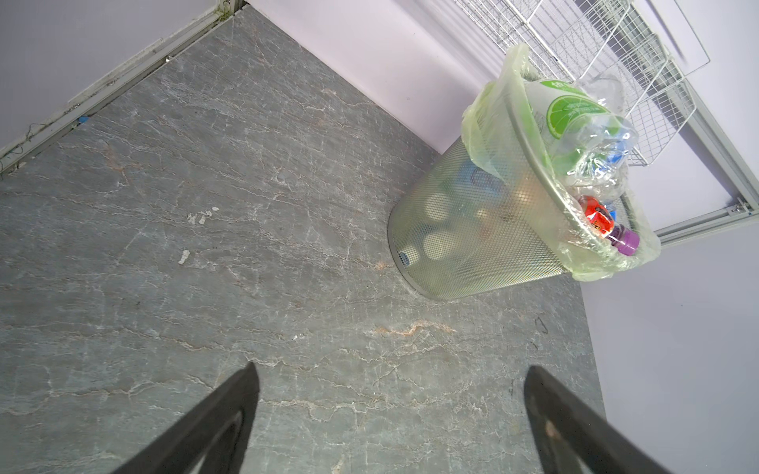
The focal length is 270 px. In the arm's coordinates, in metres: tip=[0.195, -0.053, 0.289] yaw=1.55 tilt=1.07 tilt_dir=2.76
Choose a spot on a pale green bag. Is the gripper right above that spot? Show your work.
Pale green bag: at (484, 123)
Going straight down, the gripper lands at: (247, 389)
Offset right in the picture ~ 0.155 m
Offset up in the picture ~ 0.246 m
Picture right, in the arm's axes = (cos(yaw), sin(yaw)) = (cos(1.55), sin(1.55)) = (0.021, 1.000)
Picture up, in the arm's axes = (-sin(yaw), cos(yaw)) = (-1.000, 0.021)
Move = offset right * picture right + offset up * picture up = 0.155 * (0.021, 1.000) + 0.246 * (-1.000, 0.021) = (-0.243, 0.160) m
Goal = tip + move = (0.195, -0.053) + (-0.243, 0.160) = (-0.048, 0.107) m
Length of the move = sqrt((-0.243)**2 + 0.160**2) = 0.291 m
Lined up (within 0.02 m)? 0.291 >= 0.02, so no
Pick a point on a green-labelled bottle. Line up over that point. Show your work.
Green-labelled bottle: at (570, 115)
Going straight down, the gripper lands at: (247, 389)
Offset right in the picture ~ 0.208 m
Offset up in the picture ~ 0.230 m
Picture right, in the arm's axes = (cos(yaw), sin(yaw)) = (cos(1.55), sin(1.55)) = (0.021, 1.000)
Picture up, in the arm's axes = (-sin(yaw), cos(yaw)) = (-1.000, 0.021)
Move = offset right * picture right + offset up * picture up = 0.208 * (0.021, 1.000) + 0.230 * (-1.000, 0.021) = (-0.226, 0.213) m
Goal = tip + move = (0.195, -0.053) + (-0.226, 0.213) = (-0.031, 0.160) m
Length of the move = sqrt((-0.226)**2 + 0.213**2) = 0.311 m
Lined up before the move (within 0.02 m)? 0.311 >= 0.02, so no
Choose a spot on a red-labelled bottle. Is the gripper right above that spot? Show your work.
Red-labelled bottle: at (602, 215)
Going straight down, the gripper lands at: (247, 389)
Offset right in the picture ~ 0.261 m
Offset up in the picture ~ 0.144 m
Picture right, in the arm's axes = (cos(yaw), sin(yaw)) = (cos(1.55), sin(1.55)) = (0.021, 1.000)
Picture up, in the arm's axes = (-sin(yaw), cos(yaw)) = (-1.000, 0.021)
Move = offset right * picture right + offset up * picture up = 0.261 * (0.021, 1.000) + 0.144 * (-1.000, 0.021) = (-0.139, 0.264) m
Goal = tip + move = (0.195, -0.053) + (-0.139, 0.264) = (0.056, 0.211) m
Length of the move = sqrt((-0.139)**2 + 0.264**2) = 0.298 m
Lined up (within 0.02 m)? 0.298 >= 0.02, so no
